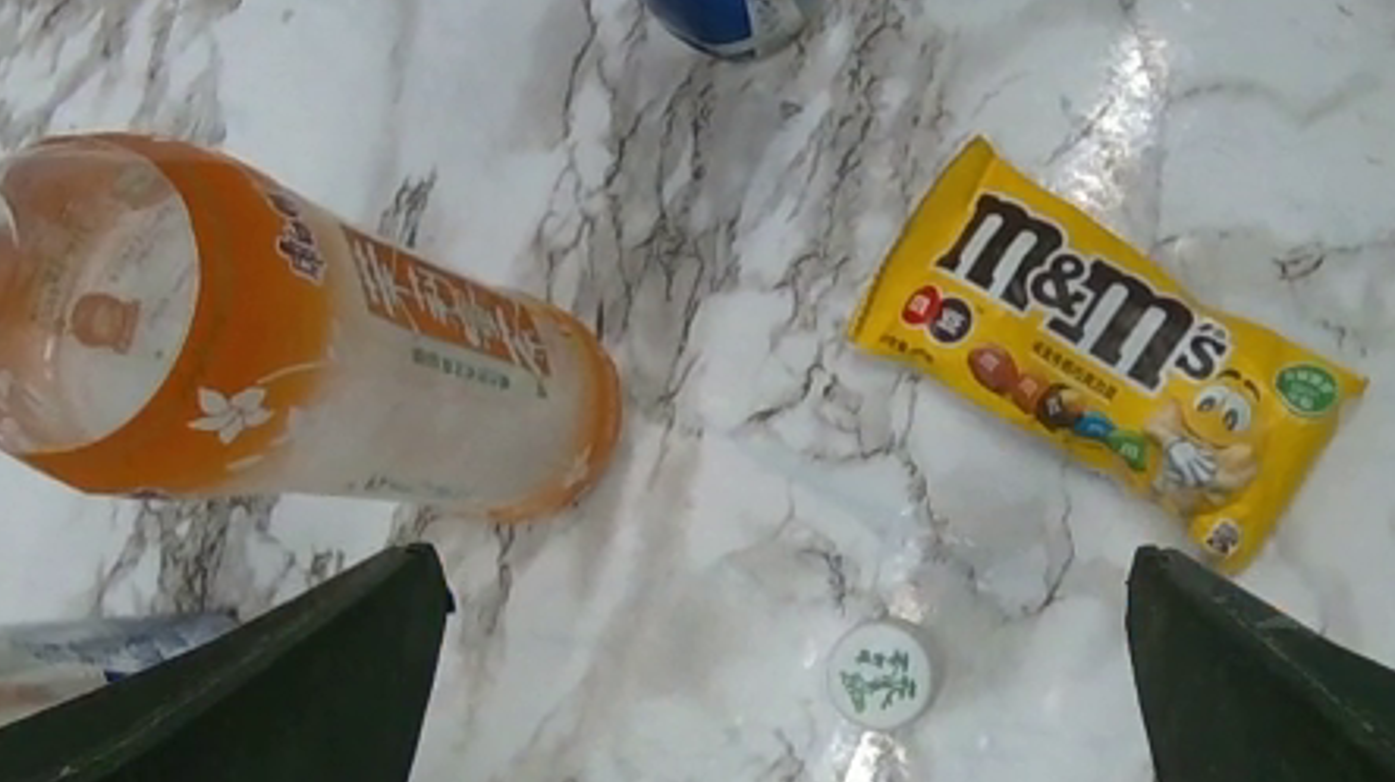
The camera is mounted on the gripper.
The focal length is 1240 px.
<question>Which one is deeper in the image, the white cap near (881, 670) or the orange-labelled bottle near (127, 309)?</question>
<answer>the white cap</answer>
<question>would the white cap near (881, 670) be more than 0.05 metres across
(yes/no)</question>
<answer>no</answer>
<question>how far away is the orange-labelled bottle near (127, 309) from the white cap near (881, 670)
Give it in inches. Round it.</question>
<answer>8 inches</answer>
